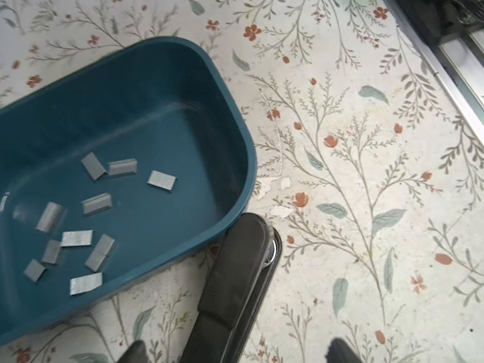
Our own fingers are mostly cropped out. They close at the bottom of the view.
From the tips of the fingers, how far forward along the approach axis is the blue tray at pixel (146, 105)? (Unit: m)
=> 0.226
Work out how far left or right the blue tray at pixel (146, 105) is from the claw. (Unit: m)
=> 0.082 left
